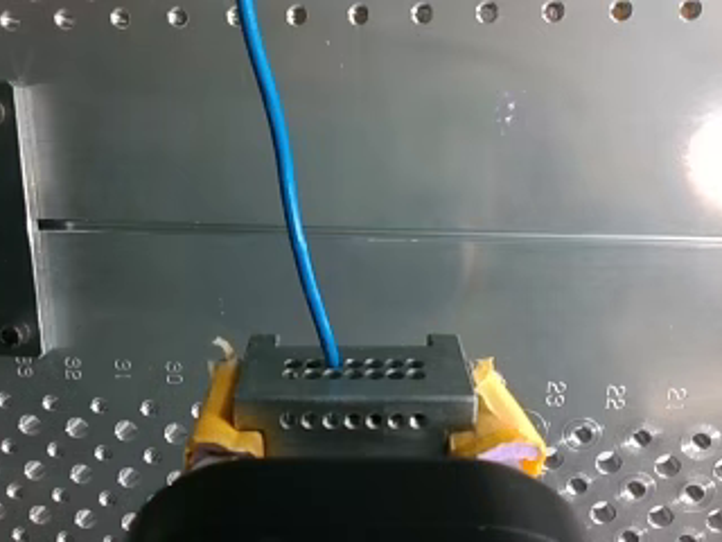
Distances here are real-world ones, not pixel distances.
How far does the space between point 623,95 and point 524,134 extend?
32 millimetres

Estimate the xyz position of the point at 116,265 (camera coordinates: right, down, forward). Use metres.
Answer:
(-0.090, -0.002, 0.247)

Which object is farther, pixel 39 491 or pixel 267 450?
pixel 39 491

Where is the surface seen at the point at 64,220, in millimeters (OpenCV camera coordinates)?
(-108, -18, 245)

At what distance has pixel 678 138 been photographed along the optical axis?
0.218 metres

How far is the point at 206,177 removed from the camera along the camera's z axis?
0.775ft

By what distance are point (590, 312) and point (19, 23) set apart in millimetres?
217

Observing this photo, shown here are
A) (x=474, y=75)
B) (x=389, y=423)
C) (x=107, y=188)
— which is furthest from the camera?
(x=107, y=188)

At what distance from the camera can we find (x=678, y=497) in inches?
9.59

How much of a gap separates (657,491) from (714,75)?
0.141 metres

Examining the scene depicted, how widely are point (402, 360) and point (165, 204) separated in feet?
0.470

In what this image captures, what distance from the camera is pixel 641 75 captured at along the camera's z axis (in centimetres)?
21.5

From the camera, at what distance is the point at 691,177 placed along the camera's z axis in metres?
0.220

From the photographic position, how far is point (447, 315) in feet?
0.781

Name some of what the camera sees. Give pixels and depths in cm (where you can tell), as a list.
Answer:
- grey connector block [353, 382]: 11.9 cm
- blue cable [283, 170]

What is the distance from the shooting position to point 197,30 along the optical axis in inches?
8.89

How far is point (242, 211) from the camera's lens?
0.237 meters
